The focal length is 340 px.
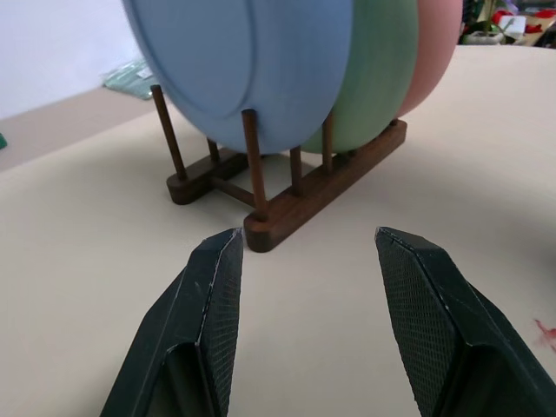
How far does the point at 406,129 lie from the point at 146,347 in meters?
0.337

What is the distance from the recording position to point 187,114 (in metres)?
0.256

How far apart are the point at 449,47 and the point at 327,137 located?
0.382 ft

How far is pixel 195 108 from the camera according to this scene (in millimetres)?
241

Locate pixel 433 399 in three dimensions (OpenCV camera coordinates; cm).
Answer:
(3.1, 3.8, 6.8)

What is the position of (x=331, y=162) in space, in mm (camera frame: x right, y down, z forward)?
(43, -38, 276)

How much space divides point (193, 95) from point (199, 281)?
0.192 m

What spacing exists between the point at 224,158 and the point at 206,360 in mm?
264

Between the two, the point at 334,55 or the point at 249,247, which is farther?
the point at 249,247

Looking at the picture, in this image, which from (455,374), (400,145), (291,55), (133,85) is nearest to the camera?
(455,374)

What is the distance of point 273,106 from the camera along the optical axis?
0.186 metres

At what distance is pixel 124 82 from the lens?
571 mm

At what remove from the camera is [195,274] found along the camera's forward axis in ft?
0.238

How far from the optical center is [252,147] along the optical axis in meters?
0.206

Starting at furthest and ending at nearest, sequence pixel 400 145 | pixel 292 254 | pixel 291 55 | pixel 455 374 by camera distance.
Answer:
pixel 400 145
pixel 292 254
pixel 291 55
pixel 455 374

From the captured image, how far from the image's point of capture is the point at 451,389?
0.063m

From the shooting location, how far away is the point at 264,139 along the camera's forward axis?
21.2 cm

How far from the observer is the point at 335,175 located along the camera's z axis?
0.280m

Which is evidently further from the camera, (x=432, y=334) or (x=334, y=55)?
(x=334, y=55)

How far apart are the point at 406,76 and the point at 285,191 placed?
0.115 meters

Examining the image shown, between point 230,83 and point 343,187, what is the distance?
5.30 inches

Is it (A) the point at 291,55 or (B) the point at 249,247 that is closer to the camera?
(A) the point at 291,55

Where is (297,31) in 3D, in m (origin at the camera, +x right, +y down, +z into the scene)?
(0.009, -0.081, 0.155)
